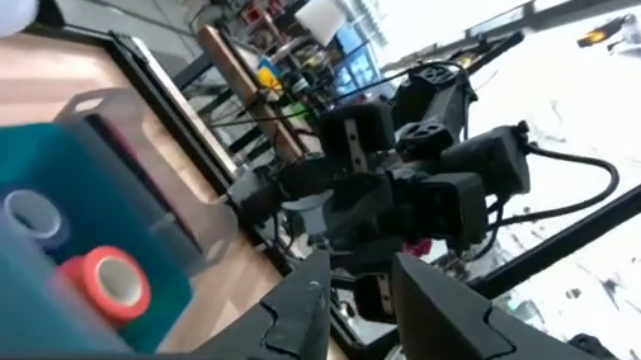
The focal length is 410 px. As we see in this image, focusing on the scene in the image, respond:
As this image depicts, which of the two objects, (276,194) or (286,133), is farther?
(286,133)

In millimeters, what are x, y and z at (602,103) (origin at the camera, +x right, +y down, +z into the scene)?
(2240, -610, 3259)

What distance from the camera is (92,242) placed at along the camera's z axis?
356mm

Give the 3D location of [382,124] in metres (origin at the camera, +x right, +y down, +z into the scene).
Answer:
(0.049, -0.043, 0.328)

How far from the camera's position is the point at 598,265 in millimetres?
4014

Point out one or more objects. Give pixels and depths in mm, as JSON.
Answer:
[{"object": "purple tape roll", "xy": [34, 212], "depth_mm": 328}]

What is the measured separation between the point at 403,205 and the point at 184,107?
601mm

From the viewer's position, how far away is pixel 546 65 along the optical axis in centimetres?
363.6

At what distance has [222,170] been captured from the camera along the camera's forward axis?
779mm

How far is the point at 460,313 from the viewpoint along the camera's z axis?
68mm

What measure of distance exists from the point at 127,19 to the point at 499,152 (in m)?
3.558

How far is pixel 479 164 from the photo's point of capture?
1.185 ft

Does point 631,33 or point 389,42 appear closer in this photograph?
point 631,33

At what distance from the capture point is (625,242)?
364.8cm

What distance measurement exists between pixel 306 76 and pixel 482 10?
10.054 feet

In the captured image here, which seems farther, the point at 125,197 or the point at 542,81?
the point at 542,81

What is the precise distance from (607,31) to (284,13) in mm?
3091

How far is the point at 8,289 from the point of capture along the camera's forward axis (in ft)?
0.786
